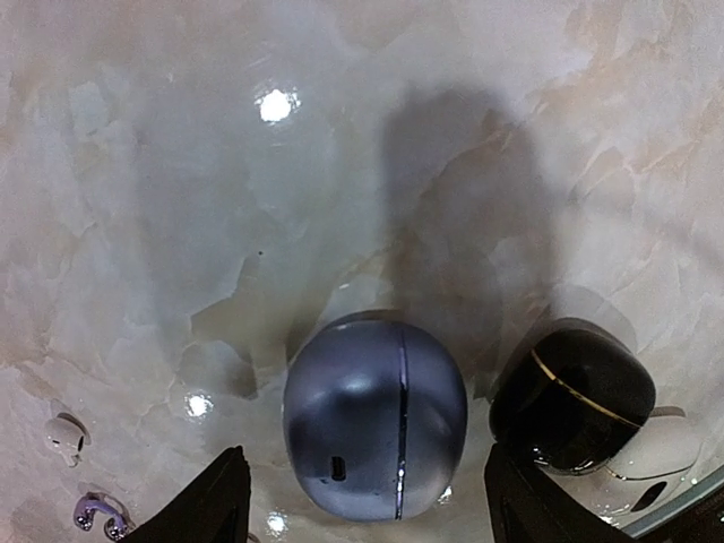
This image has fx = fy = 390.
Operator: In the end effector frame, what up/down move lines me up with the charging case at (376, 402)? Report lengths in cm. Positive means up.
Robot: +2.6
